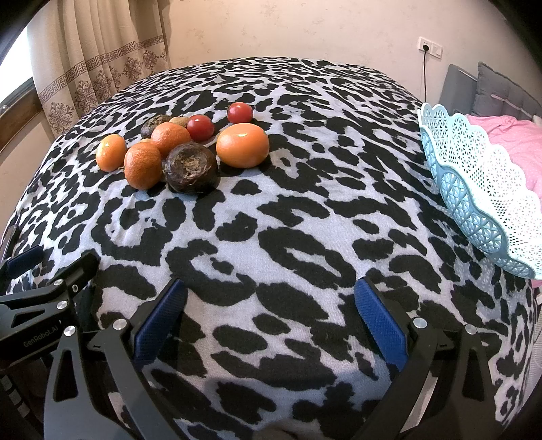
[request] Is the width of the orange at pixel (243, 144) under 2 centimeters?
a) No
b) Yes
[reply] a
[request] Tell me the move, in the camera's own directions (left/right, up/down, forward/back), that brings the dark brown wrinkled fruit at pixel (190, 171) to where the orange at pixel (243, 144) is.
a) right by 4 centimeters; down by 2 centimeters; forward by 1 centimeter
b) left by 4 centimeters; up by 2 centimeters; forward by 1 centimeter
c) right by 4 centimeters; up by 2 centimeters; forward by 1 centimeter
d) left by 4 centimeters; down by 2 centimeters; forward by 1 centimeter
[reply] c
